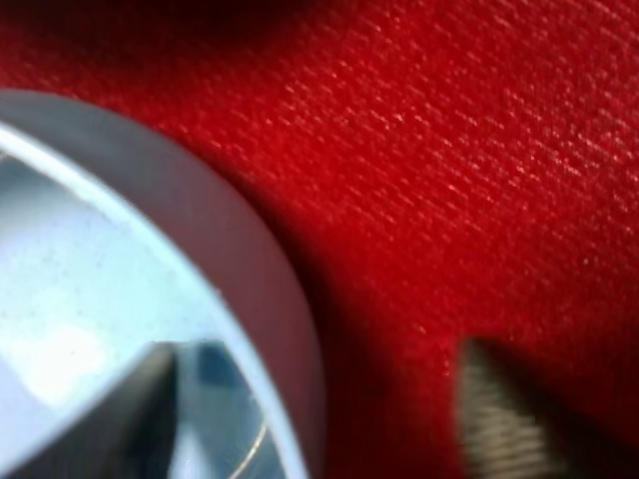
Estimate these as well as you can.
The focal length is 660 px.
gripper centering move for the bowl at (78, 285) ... Left by 4 centimeters and up by 1 centimeter.
